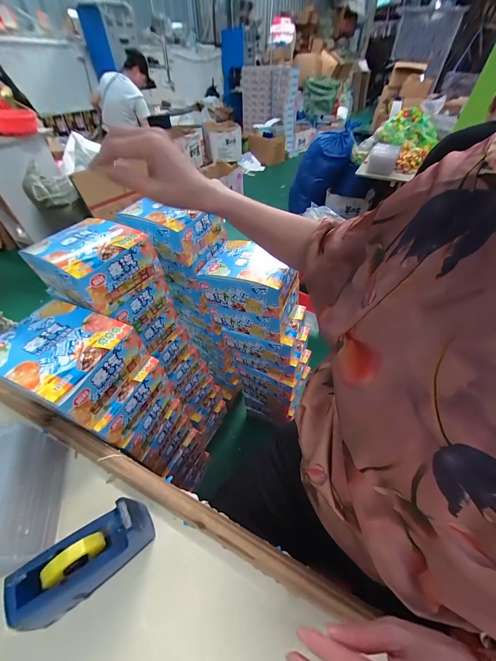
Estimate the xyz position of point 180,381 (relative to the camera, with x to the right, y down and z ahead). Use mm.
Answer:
(-192, 147, 695)

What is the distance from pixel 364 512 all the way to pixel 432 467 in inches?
4.53

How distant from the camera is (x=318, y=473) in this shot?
306 mm

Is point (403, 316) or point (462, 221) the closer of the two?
point (462, 221)

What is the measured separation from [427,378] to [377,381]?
0.039 m

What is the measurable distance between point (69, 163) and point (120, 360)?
229.0 centimetres

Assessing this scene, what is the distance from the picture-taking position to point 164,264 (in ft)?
2.079

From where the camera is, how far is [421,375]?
17.3 cm

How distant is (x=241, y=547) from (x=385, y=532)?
7.57 inches

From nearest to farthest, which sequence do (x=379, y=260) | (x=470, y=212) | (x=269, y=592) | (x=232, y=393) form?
(x=470, y=212) < (x=379, y=260) < (x=269, y=592) < (x=232, y=393)

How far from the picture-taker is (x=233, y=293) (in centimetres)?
55.4

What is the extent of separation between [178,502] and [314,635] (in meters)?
0.223

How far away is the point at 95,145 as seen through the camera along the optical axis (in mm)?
1643

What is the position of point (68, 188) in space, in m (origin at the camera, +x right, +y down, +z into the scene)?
(-1.196, -0.945, 1.634)

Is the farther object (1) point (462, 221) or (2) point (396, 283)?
(2) point (396, 283)

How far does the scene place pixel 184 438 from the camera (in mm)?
687

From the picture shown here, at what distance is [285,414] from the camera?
0.926 metres

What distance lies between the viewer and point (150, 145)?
26.1 cm

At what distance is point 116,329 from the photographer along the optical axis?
408mm

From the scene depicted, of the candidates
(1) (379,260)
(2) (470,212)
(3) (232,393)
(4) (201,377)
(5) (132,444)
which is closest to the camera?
(2) (470,212)

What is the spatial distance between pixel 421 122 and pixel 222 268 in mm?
2040

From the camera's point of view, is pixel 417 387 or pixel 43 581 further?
pixel 43 581

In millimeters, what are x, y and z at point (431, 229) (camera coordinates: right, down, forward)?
(123, -67, 164)
